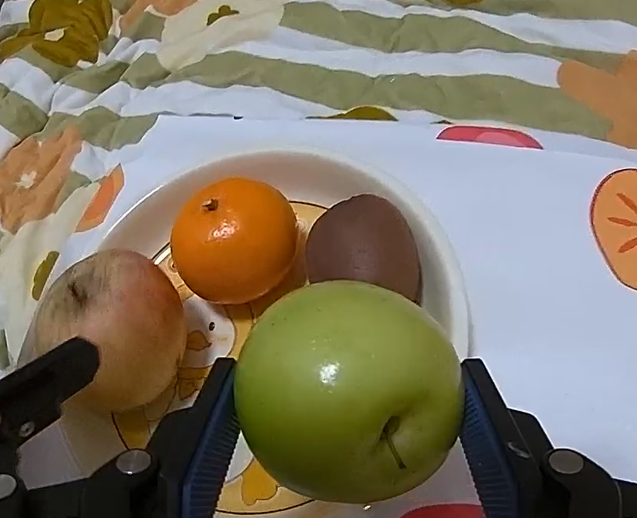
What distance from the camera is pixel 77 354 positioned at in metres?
0.133

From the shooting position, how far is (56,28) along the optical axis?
2.677ft

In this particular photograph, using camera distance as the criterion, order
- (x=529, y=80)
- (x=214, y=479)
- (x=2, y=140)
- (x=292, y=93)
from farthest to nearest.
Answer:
(x=2, y=140) → (x=292, y=93) → (x=529, y=80) → (x=214, y=479)

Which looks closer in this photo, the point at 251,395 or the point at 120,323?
the point at 251,395

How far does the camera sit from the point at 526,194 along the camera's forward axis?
9.24 inches

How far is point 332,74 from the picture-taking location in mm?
620

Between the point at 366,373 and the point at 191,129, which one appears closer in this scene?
the point at 366,373

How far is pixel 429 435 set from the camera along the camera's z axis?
0.091m

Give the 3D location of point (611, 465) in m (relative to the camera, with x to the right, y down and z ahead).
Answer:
(0.122, 0.088, 0.157)

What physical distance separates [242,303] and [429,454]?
154mm

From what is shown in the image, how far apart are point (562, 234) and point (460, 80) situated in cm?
39.2

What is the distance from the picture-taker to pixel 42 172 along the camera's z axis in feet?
2.185

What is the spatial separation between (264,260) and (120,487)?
0.142 metres

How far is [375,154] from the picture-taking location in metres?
0.276

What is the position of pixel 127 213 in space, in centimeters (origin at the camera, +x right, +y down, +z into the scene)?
(-10.6, -2.5, 24.6)

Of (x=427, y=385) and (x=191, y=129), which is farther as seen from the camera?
(x=191, y=129)

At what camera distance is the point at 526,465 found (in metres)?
0.071

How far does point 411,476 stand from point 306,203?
0.176 meters

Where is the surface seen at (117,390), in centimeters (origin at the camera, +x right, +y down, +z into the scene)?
(-8.2, 5.3, 17.5)

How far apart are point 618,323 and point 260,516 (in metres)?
0.182

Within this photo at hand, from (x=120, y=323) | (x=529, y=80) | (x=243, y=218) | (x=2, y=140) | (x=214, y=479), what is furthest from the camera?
(x=2, y=140)

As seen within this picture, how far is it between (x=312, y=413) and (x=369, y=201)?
130 millimetres

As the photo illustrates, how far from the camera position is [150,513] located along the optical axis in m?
0.066
